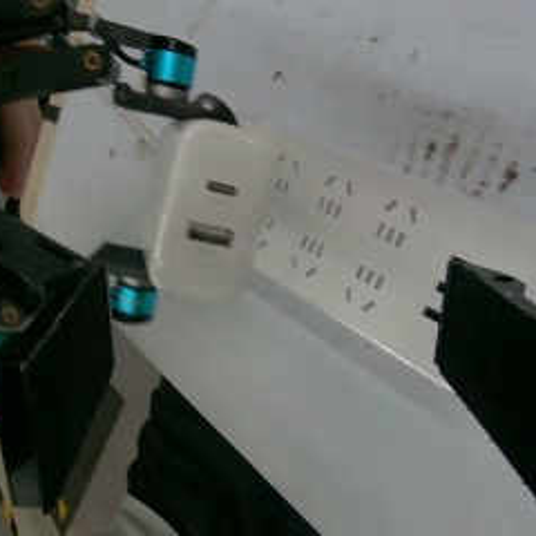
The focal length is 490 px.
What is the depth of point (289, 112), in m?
0.344
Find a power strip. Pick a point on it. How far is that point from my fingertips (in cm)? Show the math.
Where the fingertips would meet: at (262, 304), depth ~ 11.2 cm
Power strip: at (365, 228), depth ~ 26.9 cm
Ahead = object depth - fingertip depth = 26.9 - 11.2 = 15.7 cm
Right of the fingertips ~ 6.9 cm
Down from the fingertips ~ -3.0 cm
Distance = sqrt(ahead**2 + right**2 + down**2) = sqrt(15.7**2 + 6.9**2 + (-3.0)**2) = 17.4 cm
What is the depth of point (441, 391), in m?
0.263
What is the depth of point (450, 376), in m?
0.107
